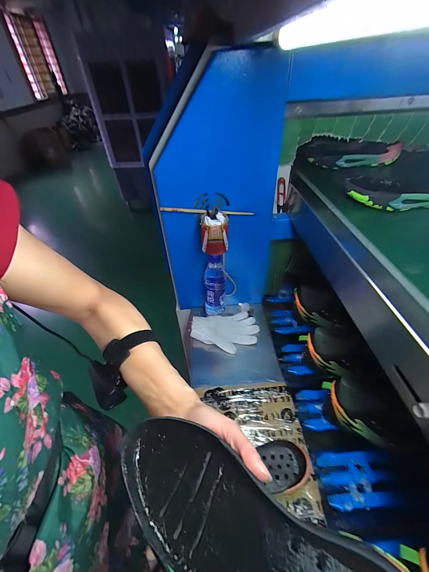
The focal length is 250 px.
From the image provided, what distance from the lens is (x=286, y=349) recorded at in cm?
73.8

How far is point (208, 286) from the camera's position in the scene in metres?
0.748

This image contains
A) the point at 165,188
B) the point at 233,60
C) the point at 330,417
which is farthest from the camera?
the point at 165,188

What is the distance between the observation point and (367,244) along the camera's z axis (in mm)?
416

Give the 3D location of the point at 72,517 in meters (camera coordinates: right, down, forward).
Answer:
(-0.150, 0.244, 0.266)

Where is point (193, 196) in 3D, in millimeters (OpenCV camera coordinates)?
(-97, -406, 1149)

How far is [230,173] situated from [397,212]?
1.928 feet

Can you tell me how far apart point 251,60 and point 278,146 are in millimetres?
207

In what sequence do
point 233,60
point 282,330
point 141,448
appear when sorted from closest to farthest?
point 141,448 < point 233,60 < point 282,330

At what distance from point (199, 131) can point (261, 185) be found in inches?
10.61

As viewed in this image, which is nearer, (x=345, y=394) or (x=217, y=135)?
(x=345, y=394)

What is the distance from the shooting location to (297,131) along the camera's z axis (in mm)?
546

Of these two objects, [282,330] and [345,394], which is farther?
[282,330]

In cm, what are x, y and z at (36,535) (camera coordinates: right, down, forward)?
(-16.7, 23.5, 23.8)

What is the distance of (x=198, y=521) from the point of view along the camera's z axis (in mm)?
221

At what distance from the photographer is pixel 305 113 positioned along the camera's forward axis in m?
0.522

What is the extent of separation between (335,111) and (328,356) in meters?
0.547

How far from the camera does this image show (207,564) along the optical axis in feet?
0.664

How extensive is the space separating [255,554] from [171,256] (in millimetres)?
660

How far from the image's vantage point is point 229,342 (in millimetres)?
721

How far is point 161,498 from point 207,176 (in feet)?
3.327

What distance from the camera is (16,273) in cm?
25.3

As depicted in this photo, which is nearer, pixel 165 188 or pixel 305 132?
pixel 305 132
